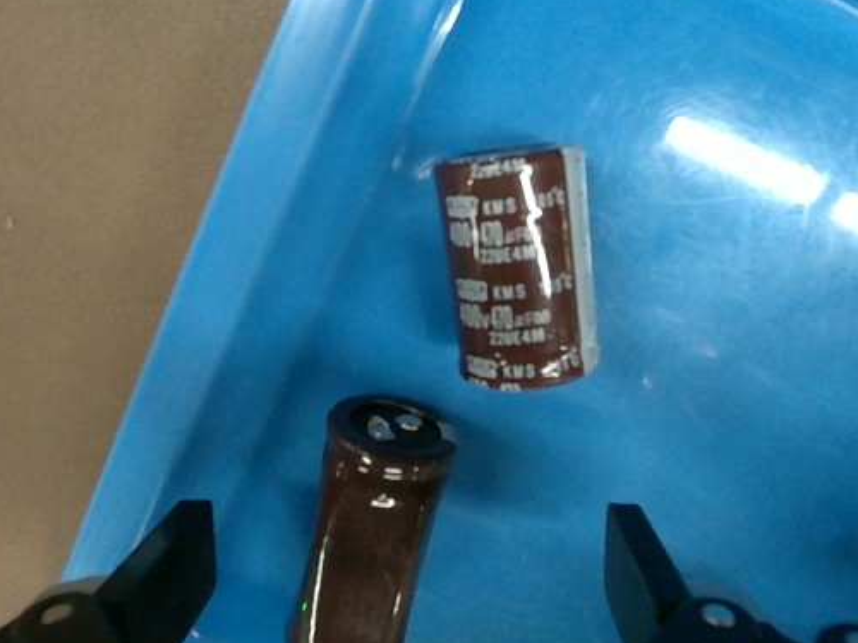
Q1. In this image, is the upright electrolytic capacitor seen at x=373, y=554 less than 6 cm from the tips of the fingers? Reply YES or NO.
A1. YES

